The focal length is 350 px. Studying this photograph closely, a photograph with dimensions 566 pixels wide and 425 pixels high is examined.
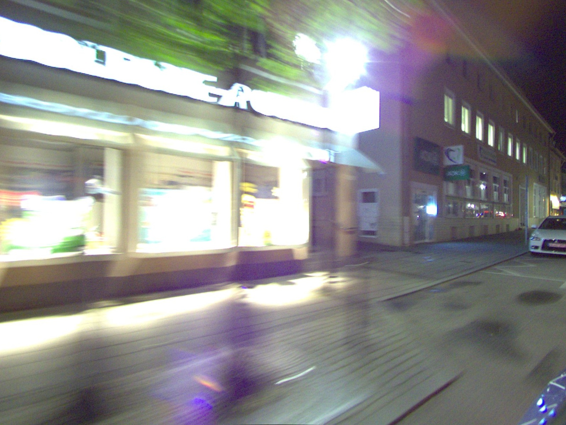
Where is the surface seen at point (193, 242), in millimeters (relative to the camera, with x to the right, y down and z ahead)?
(-1828, 590, 7157)

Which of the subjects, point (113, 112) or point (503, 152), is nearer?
point (113, 112)

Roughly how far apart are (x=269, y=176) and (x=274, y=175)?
280 millimetres

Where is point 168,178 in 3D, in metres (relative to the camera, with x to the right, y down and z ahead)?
(-3.34, -0.96, 10.16)

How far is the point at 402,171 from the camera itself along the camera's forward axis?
1485cm

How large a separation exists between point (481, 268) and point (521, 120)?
89.9ft

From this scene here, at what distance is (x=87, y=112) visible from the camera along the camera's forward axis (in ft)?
18.0

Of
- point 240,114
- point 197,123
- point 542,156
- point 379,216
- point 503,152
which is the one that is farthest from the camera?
point 542,156

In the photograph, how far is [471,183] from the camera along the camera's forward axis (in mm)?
22783

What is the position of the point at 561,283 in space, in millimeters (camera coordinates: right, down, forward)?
(5955, 1467, 7603)

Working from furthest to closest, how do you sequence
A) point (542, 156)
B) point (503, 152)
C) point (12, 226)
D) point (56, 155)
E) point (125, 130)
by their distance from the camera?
1. point (542, 156)
2. point (503, 152)
3. point (56, 155)
4. point (12, 226)
5. point (125, 130)

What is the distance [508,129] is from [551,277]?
23.1m

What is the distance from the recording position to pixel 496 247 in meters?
14.8

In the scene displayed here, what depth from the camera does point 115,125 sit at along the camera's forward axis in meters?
5.63

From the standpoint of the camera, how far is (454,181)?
19679 mm

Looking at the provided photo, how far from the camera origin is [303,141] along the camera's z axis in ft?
28.1

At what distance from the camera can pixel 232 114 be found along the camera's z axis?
2.90m

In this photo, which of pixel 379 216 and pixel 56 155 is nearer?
pixel 56 155

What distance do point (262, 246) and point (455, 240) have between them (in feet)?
45.4

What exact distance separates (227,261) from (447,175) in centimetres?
1457

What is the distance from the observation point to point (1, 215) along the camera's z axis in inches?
286

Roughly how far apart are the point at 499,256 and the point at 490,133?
609 inches

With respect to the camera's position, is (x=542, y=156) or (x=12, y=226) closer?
(x=12, y=226)
